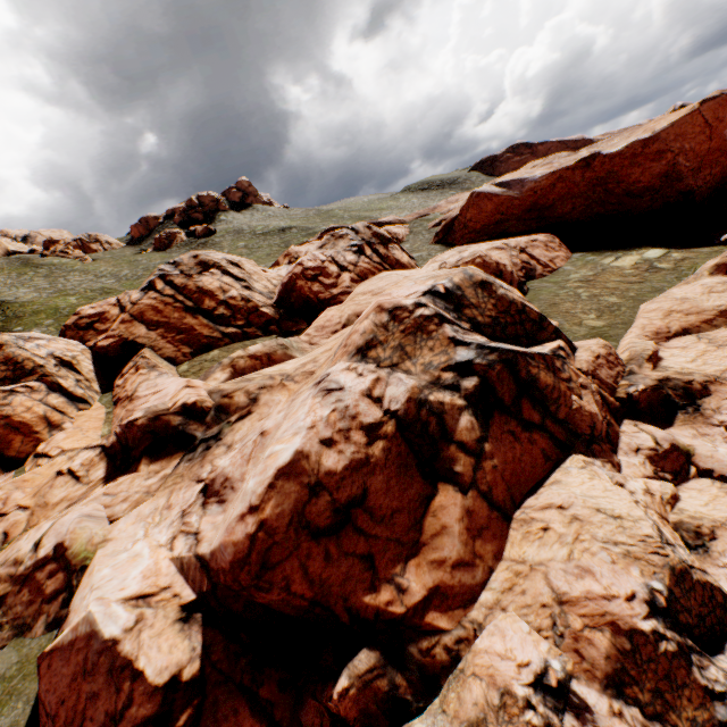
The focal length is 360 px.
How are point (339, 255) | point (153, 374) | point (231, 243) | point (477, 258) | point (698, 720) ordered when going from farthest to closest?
point (231, 243)
point (339, 255)
point (477, 258)
point (153, 374)
point (698, 720)

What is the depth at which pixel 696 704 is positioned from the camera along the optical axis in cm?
587

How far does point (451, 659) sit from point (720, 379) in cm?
1364

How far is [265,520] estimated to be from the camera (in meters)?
8.04

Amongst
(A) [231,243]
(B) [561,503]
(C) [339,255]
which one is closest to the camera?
(B) [561,503]

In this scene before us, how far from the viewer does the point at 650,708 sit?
5.95m

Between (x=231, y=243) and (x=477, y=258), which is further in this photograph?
(x=231, y=243)

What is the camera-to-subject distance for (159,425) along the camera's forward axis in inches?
669

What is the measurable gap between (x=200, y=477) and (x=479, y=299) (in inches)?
505

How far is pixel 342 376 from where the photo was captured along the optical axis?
11.9 m

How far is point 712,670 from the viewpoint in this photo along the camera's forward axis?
20.3 feet

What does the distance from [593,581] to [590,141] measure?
91.1 metres

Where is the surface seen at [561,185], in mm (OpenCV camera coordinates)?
(19955, -17897, 36594)

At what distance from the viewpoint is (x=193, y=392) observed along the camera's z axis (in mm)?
18172

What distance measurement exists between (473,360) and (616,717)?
26.0 feet

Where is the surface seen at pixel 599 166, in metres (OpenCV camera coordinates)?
(22.51, -18.82, 34.72)

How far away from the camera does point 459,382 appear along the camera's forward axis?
10.9m

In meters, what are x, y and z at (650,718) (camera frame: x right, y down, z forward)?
(4.64, 5.74, 5.88)

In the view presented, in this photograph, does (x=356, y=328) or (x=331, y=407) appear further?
(x=356, y=328)

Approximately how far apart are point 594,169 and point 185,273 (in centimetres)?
3984

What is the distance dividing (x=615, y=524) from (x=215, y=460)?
13104 mm

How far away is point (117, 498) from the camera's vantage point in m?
14.7
